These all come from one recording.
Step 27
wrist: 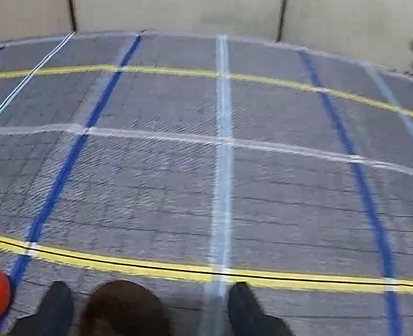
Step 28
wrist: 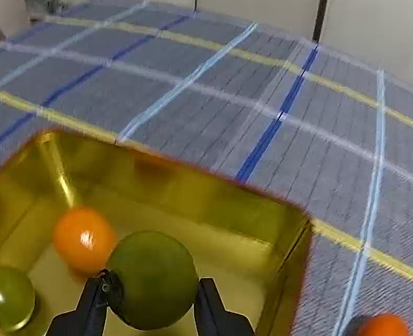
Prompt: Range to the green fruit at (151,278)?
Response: 99 millimeters.

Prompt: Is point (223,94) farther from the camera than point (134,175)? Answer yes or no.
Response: Yes.

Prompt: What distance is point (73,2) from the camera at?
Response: 1272 millimeters.

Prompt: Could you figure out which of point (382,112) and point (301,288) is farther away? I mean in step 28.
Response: Point (382,112).

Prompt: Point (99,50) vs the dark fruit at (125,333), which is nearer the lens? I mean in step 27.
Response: The dark fruit at (125,333).

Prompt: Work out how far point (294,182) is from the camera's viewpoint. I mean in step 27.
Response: 211 millimeters.

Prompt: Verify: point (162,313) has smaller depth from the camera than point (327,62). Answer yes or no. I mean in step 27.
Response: Yes.

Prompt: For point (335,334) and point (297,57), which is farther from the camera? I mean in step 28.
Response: Point (297,57).

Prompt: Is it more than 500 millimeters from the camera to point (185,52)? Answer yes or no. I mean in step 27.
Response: No.

